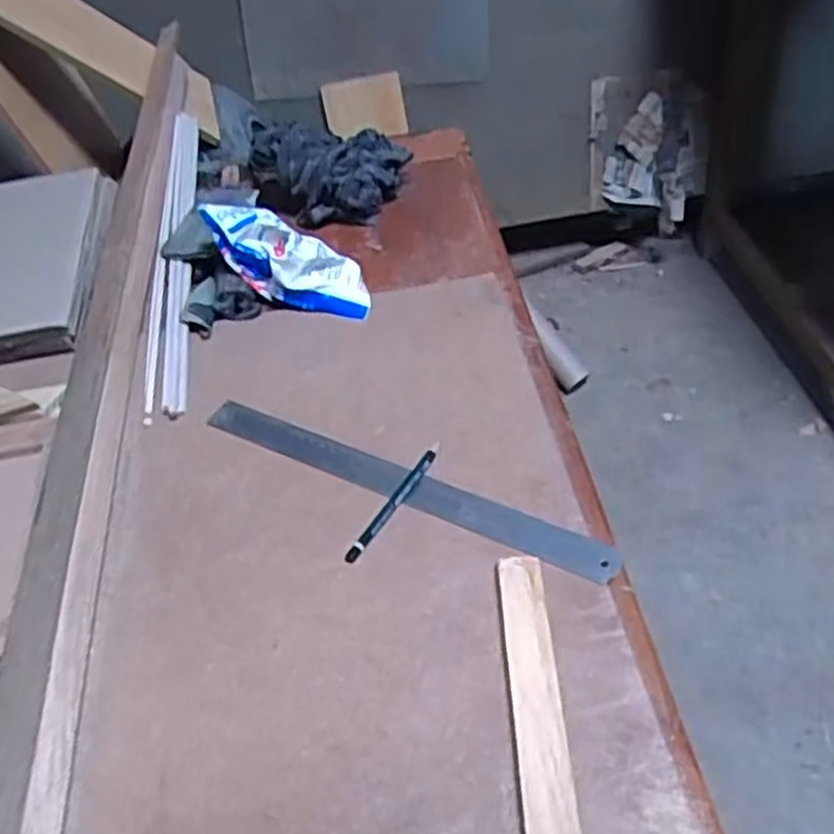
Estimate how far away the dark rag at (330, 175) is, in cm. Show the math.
Endpoints: (248, 167), (403, 179)
Actual span ≈ 15.8 cm
Span in pixels = sqrt((403 - 248)^2 + (179 - 167)^2) = 155 px
Focal length ≈ 820 px
Depth = focal length * actual span / span in pixels = 820 * 15.8 / 155 = 83.6 cm
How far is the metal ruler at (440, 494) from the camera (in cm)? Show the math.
Endpoints: (217, 410), (620, 570)
Actual span ≈ 30.5 cm
Span in pixels = sqrt((620 - 217)^2 + (570 - 410)^2) = 434 px
Depth = focal length * actual span / span in pixels = 820 * 30.5 / 434 = 57.6 cm
